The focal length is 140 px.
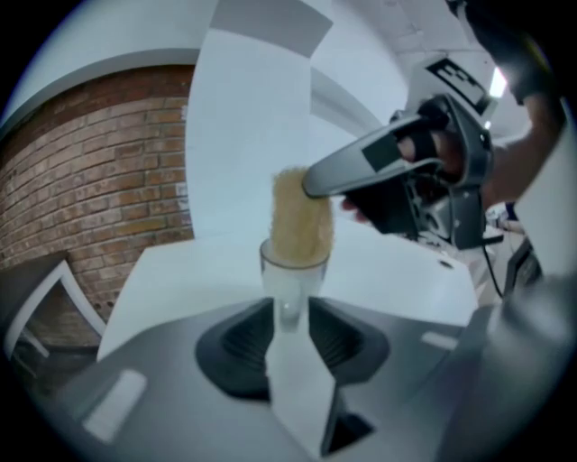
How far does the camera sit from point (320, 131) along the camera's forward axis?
2.236 feet

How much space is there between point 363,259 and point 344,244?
8.5 cm

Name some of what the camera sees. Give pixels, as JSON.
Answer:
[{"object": "cup", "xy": [292, 280]}]

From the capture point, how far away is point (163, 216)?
41.5cm

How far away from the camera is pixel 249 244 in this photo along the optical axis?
1.164ft

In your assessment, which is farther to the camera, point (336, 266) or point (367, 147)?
point (336, 266)

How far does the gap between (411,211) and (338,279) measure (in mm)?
186

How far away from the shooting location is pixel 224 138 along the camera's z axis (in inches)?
12.34

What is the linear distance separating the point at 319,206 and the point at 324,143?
0.808m

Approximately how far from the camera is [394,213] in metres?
0.114

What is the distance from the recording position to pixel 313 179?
0.343ft

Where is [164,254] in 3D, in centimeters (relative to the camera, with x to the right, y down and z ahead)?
(-30.7, 6.1, 25.9)

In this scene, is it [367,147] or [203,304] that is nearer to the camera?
[367,147]

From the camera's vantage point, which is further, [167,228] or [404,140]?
[167,228]

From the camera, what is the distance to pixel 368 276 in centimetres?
25.7

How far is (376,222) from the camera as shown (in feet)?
0.408

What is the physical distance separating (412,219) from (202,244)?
16.71 inches

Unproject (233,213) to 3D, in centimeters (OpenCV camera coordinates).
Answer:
(-17.4, -5.2, 40.2)
